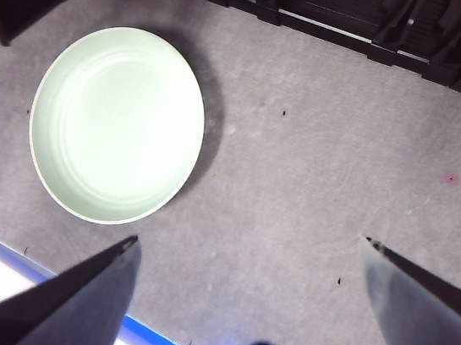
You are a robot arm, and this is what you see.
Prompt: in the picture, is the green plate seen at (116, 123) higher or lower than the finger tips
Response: The green plate seen at (116, 123) is higher in the picture.

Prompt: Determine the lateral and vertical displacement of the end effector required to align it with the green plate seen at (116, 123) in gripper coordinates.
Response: It's 152 mm left and 28 mm down in the gripper's frame.

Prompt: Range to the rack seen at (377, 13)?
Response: 346 mm or so.

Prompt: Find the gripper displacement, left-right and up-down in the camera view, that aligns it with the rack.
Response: Correction is 110 mm right and 81 mm up.

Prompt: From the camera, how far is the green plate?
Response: 416 mm.

